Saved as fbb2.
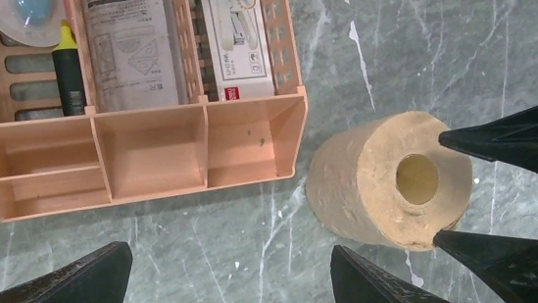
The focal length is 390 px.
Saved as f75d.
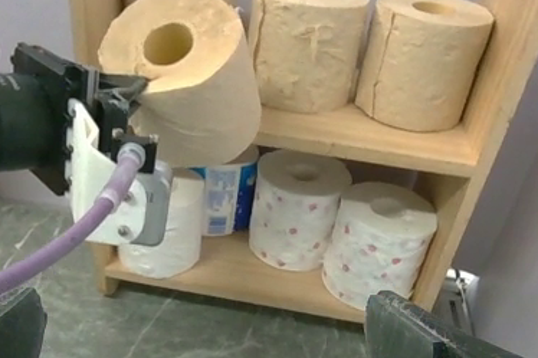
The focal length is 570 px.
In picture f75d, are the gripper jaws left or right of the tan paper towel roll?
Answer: Right.
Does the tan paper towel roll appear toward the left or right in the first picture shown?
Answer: Right.
